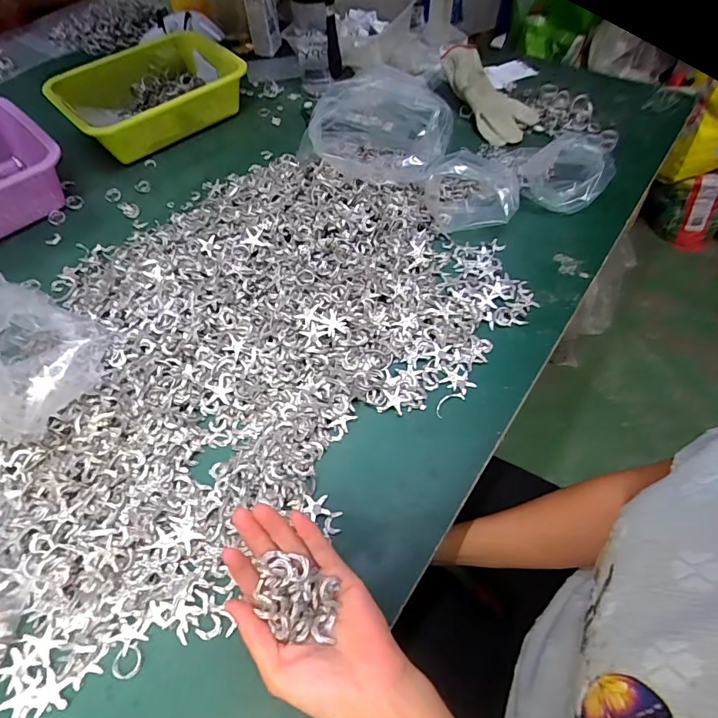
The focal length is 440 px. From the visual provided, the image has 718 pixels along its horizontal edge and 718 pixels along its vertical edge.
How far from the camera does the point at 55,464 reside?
1.296 feet

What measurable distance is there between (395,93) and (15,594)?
629 mm

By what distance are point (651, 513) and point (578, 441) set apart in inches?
40.30

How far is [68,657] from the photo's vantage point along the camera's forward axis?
33.5 centimetres

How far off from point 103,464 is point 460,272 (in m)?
0.431

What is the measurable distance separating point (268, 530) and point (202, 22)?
2.931 ft

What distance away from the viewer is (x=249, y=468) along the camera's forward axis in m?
0.405

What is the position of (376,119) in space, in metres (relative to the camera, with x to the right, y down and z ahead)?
(0.028, -0.385, 0.714)

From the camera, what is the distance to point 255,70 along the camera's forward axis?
820 millimetres

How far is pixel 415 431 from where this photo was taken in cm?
43.4

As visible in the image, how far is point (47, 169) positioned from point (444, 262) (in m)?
0.527

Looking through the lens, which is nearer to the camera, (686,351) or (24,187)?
(24,187)

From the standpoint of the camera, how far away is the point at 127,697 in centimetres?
32.6

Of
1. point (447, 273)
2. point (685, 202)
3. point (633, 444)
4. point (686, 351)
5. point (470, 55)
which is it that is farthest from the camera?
point (685, 202)

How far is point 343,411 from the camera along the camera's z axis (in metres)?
0.439

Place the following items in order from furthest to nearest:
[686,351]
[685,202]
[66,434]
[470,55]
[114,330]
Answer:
[685,202] > [686,351] > [470,55] > [114,330] > [66,434]

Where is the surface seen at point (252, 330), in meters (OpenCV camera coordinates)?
(-0.114, -0.030, 0.475)

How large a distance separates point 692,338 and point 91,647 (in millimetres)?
1558

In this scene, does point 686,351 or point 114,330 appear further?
point 686,351

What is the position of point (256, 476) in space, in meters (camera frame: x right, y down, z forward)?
(-0.093, 0.106, 0.402)

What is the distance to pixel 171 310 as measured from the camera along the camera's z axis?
0.475 m

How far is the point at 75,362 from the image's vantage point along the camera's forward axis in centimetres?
44.9
